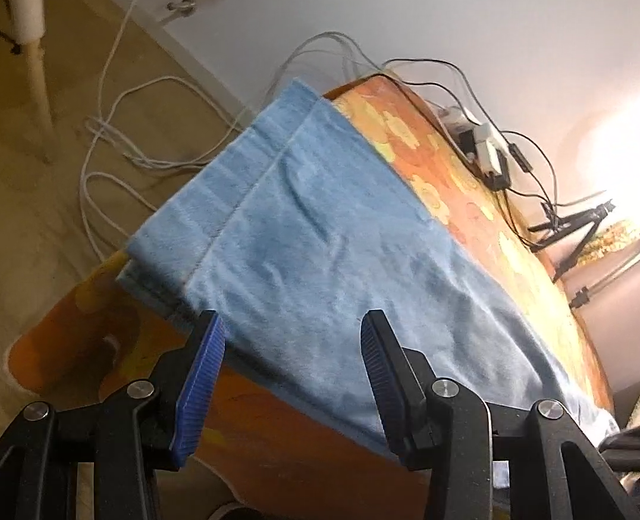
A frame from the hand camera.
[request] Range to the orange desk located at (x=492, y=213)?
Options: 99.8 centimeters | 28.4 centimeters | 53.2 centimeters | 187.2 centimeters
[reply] 53.2 centimeters
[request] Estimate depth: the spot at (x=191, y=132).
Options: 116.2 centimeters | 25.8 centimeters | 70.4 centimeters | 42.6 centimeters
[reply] 70.4 centimeters
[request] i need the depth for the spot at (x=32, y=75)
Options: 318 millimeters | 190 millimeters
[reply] 318 millimeters
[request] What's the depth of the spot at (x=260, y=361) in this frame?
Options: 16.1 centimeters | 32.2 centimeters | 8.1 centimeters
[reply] 16.1 centimeters
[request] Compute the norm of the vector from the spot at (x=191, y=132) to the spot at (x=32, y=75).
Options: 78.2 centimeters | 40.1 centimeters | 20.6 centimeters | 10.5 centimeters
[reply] 40.1 centimeters
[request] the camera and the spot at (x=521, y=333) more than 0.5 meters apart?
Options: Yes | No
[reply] No
